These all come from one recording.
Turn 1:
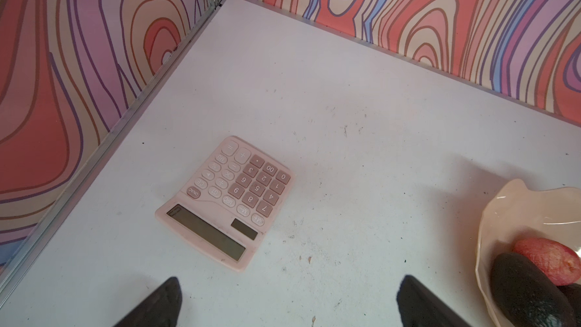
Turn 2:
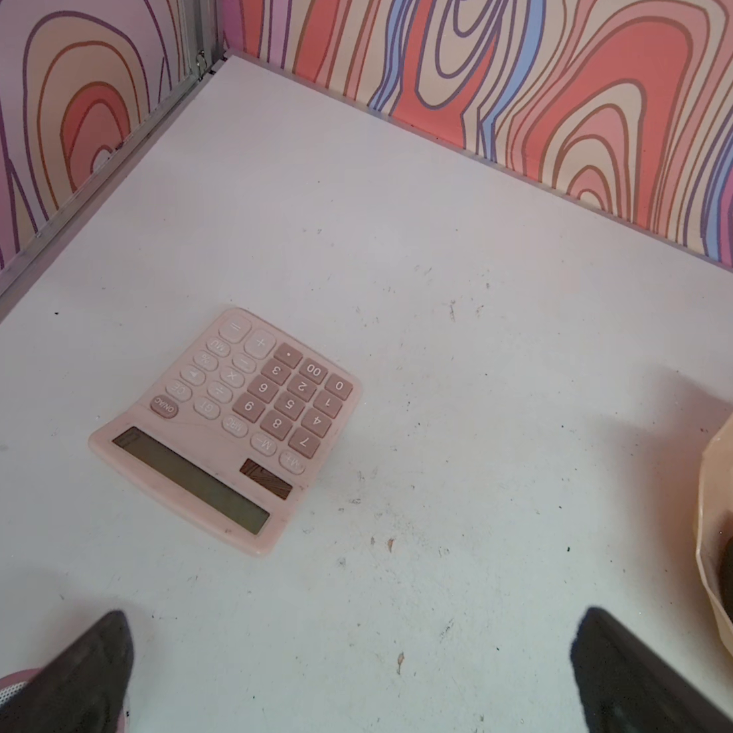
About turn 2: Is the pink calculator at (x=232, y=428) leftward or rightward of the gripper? Left, judging by the image.
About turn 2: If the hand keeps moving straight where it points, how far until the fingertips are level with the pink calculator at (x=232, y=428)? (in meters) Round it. 0.18 metres in the pointing direction.
